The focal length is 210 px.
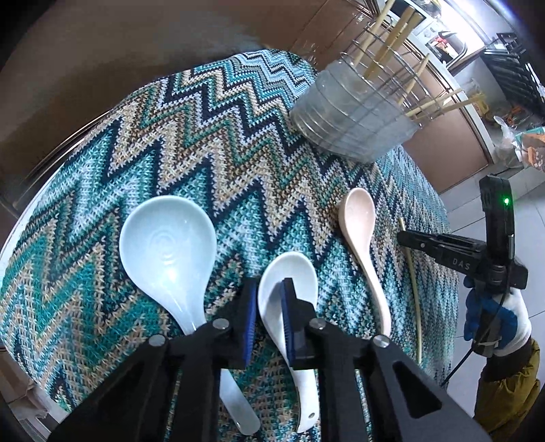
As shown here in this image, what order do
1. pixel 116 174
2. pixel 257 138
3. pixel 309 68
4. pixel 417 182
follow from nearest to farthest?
pixel 116 174 → pixel 257 138 → pixel 309 68 → pixel 417 182

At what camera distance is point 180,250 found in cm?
9.9

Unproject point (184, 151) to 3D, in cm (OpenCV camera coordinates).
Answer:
(-6.1, -5.6, 13.4)

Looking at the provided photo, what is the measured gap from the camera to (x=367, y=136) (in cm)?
18.9

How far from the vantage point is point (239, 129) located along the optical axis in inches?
6.57

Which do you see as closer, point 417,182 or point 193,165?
point 193,165

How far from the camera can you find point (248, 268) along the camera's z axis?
12.7 centimetres

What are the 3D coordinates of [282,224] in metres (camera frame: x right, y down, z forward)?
(0.009, -0.003, 0.151)

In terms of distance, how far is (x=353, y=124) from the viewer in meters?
0.172

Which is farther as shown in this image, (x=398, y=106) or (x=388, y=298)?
(x=388, y=298)

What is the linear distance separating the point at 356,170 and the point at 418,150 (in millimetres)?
948

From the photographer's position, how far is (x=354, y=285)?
6.40 inches

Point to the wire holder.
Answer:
(354, 119)

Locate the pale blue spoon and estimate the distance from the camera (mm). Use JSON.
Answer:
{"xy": [167, 252], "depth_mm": 95}

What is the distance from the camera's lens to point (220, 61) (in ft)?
0.662

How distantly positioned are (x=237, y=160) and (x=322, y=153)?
10.3 cm

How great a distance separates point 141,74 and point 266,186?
7.45 inches

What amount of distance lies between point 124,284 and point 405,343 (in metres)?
0.260

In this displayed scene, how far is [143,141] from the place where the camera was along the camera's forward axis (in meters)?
0.120
